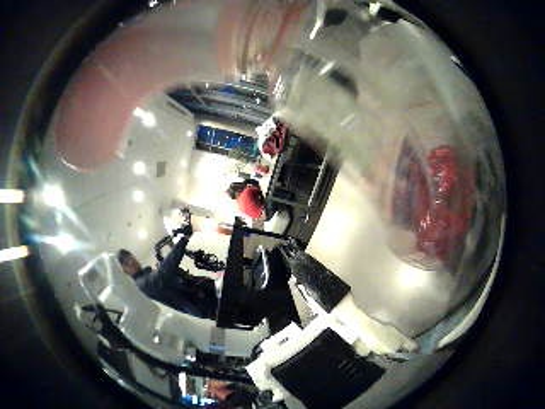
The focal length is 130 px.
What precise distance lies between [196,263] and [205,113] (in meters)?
6.46

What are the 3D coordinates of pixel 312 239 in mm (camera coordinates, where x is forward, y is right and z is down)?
(329, 110, 102)

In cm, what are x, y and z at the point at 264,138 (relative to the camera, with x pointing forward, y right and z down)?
(124.9, -6.9, -64.6)

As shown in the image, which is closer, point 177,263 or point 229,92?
point 177,263

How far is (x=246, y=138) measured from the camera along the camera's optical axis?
612.8 centimetres

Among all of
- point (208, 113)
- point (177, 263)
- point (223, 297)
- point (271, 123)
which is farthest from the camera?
point (208, 113)

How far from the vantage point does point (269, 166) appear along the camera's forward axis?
4.802ft

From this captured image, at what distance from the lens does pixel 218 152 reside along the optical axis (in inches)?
241.23

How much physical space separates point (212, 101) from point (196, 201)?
4788mm

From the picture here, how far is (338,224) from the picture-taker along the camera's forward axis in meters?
0.26

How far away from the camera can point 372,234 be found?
0.564 ft

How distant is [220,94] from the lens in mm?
3346

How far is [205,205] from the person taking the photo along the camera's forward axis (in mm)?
6251

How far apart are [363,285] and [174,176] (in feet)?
21.32

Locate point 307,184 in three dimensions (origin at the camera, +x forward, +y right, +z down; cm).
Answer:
(176.7, 50.3, -23.3)

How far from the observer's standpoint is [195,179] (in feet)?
19.68

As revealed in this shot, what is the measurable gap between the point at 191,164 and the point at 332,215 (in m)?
7.28

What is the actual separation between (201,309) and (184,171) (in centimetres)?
660.9

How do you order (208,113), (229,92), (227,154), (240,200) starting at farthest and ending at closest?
(227,154), (208,113), (229,92), (240,200)

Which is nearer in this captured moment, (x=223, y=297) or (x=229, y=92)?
(x=223, y=297)

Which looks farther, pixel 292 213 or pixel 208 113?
pixel 208 113

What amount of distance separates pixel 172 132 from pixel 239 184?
4.42 meters

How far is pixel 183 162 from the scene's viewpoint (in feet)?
17.06
